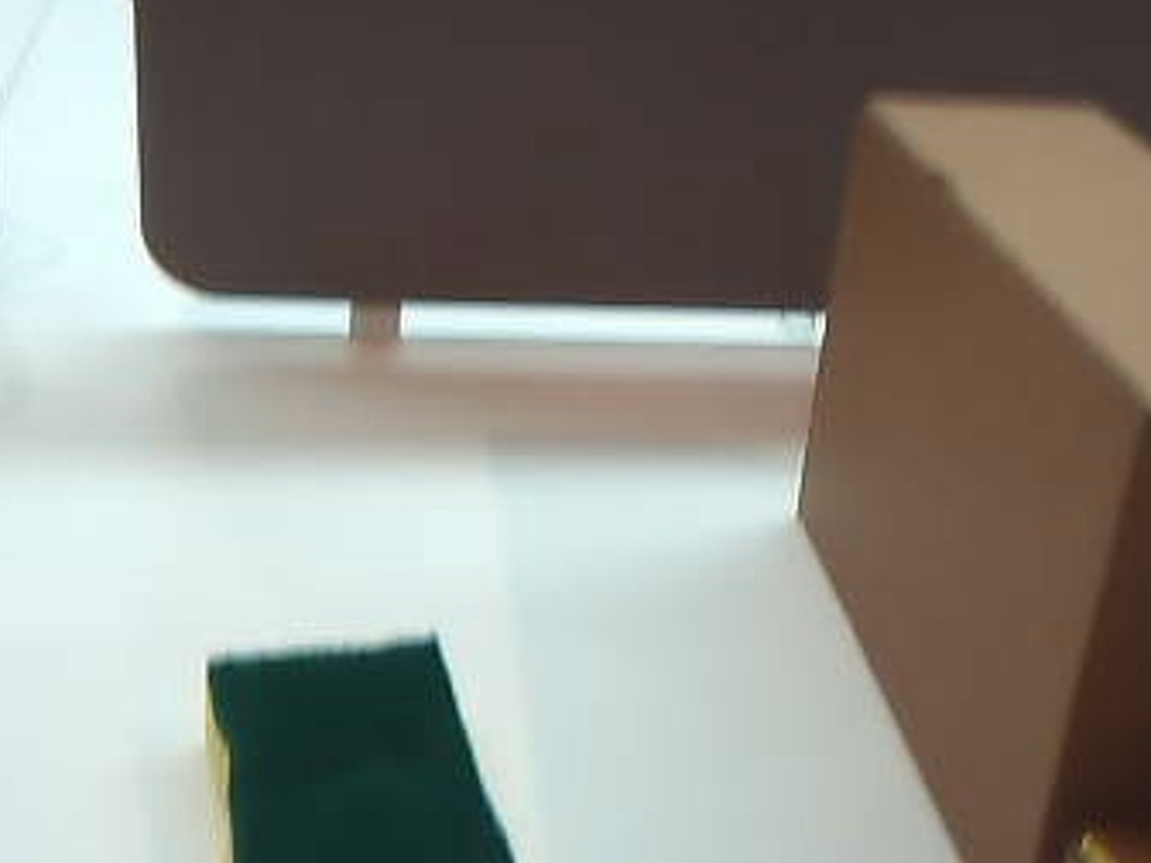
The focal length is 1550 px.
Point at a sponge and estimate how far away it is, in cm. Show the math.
Location: (364, 844)
Edge pixels: (225, 827), (484, 797)
Span in pixels = sqrt((484 - 225)^2 + (827 - 797)^2) = 261 px
Physical span ≈ 6.7 cm
Depth = focal length * physical span / span in pixels = 1550 * 6.7 / 261 = 39.8 cm
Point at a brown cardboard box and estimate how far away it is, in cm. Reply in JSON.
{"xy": [1135, 484], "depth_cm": 36.6}
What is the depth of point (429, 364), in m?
0.72
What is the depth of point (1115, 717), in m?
0.40
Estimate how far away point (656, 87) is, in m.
0.69
